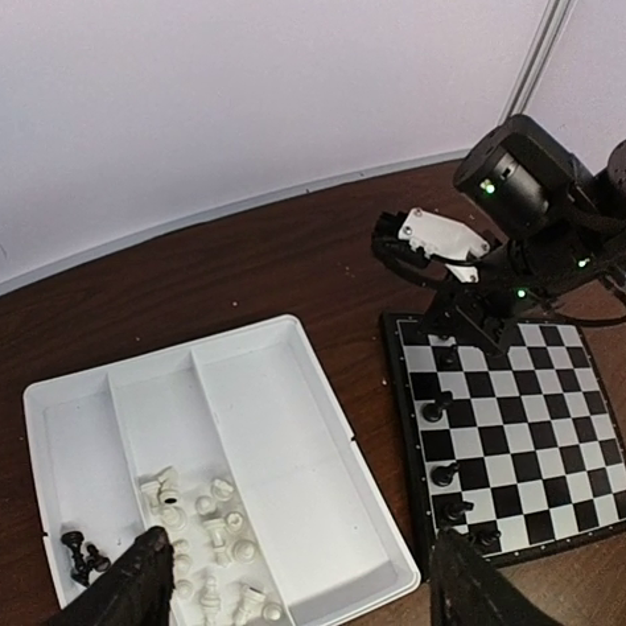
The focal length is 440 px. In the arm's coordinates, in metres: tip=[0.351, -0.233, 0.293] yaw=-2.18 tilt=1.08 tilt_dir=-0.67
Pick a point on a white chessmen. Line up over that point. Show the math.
White chessmen: at (252, 598)
Going straight down, the gripper lands at: (265, 595)
Gap right in the image ≈ -0.010 m
Gap up in the image ≈ -0.003 m
Image right, in the arm's axes = (cos(yaw), sin(yaw)) = (cos(-2.18), sin(-2.18)) = (-0.572, -0.820)
Image up, in the arm's axes = (-sin(yaw), cos(yaw)) = (0.820, -0.572)
Move = gap right × image right + gap up × image up = -0.010 × (-0.572, -0.820) + (-0.003) × (0.820, -0.572) = (0.003, 0.010) m
New position = tip + move = (0.351, -0.233) + (0.003, 0.010) = (0.354, -0.223) m
Distance to move = √(0.003² + 0.010²) = 0.010 m
Lined up before the move (within 0.02 m)? 0.010 < 0.02, so yes
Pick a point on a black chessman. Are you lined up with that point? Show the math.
Black chessman: at (443, 474)
Going straight down, the gripper lands at: (265, 595)
Gap right in the image ≈ 0.156 m
Gap up in the image ≈ 0.104 m
Image right, in the arm's axes = (cos(yaw), sin(yaw)) = (cos(-2.18), sin(-2.18)) = (-0.572, -0.820)
Image up, in the arm's axes = (-sin(yaw), cos(yaw)) = (0.820, -0.572)
Move = gap right × image right + gap up × image up = 0.156 × (-0.572, -0.820) + 0.104 × (0.820, -0.572) = (-0.004, -0.187) m
New position = tip + move = (0.351, -0.233) + (-0.004, -0.187) = (0.347, -0.420) m
Distance to move = √((-0.004)² + (-0.187)²) = 0.187 m
Lined up (within 0.02 m)? 0.187 ≥ 0.02, so no
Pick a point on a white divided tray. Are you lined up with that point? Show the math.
White divided tray: at (238, 407)
Going straight down, the gripper lands at: (265, 595)
Gap right in the image ≈ -0.031 m
Gap up in the image ≈ 0.170 m
Image right, in the arm's axes = (cos(yaw), sin(yaw)) = (cos(-2.18), sin(-2.18)) = (-0.572, -0.820)
Image up, in the arm's axes = (-sin(yaw), cos(yaw)) = (0.820, -0.572)
Move = gap right × image right + gap up × image up = -0.031 × (-0.572, -0.820) + 0.170 × (0.820, -0.572) = (0.157, -0.072) m
New position = tip + move = (0.351, -0.233) + (0.157, -0.072) = (0.508, -0.305) m
Distance to move = √(0.157² + (-0.072)²) = 0.173 m
Lined up (within 0.02 m)? 0.173 ≥ 0.02, so no
